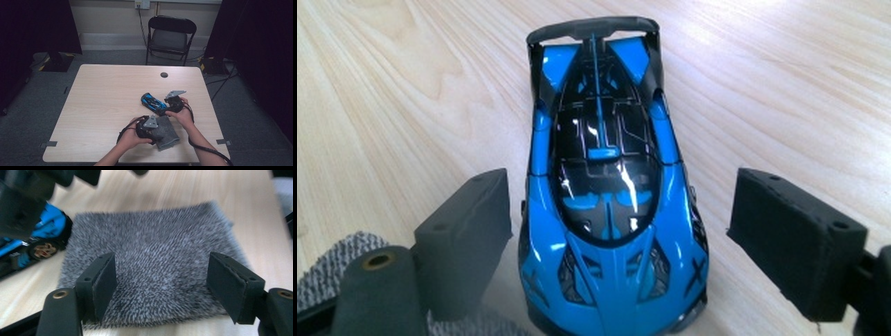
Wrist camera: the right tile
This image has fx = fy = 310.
Q: How far does the camera sit from the car at (606,190) (cm)?
A: roughly 11.6 centimetres
Q: From this vantage point, how far off is the point at (782,307) (cm)?
A: roughly 11.3 centimetres
Q: The point at (685,101) — depth (cm)?
A: roughly 17.0 centimetres
